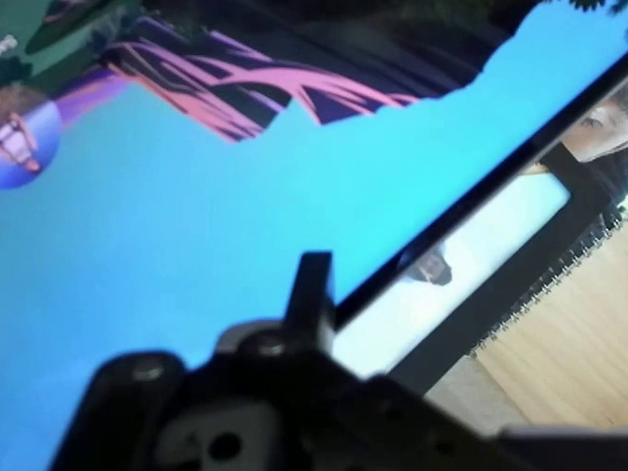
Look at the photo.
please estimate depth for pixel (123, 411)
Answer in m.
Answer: ~0.102 metres.
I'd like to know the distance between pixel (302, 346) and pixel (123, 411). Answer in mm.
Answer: ~30 millimetres.
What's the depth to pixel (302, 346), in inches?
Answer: ~4.7 inches.
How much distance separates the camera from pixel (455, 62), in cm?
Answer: ~15.7 centimetres.
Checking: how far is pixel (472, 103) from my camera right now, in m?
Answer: ~0.154 metres.
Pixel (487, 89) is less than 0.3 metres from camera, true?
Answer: Yes.
